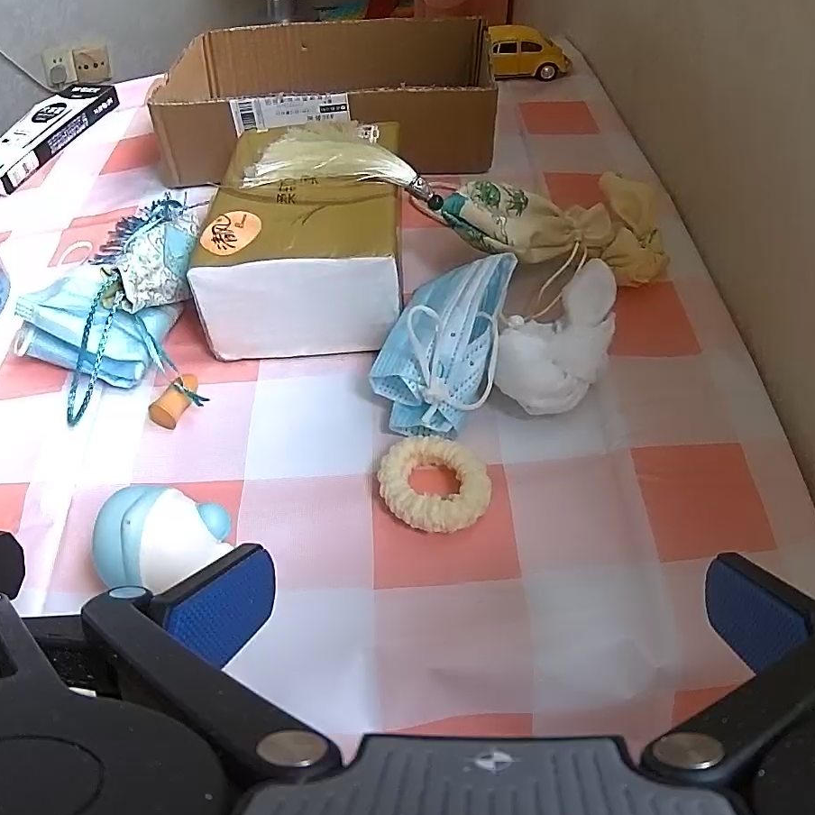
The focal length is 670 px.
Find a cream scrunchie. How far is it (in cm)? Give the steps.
Location: (423, 511)
Endpoints: (379, 484), (490, 484)
Apparent span = 490 - 379 = 111 px
Actual span ≈ 4.4 cm
Depth = focal length * actual span / apparent span = 670 * 4.4 / 111 = 26.6 cm
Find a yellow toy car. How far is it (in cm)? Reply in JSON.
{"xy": [523, 51], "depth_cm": 51.9}
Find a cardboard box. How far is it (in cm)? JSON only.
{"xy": [417, 71], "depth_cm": 48.5}
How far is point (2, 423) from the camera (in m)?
0.280
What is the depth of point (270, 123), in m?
0.379
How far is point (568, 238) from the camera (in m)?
0.336
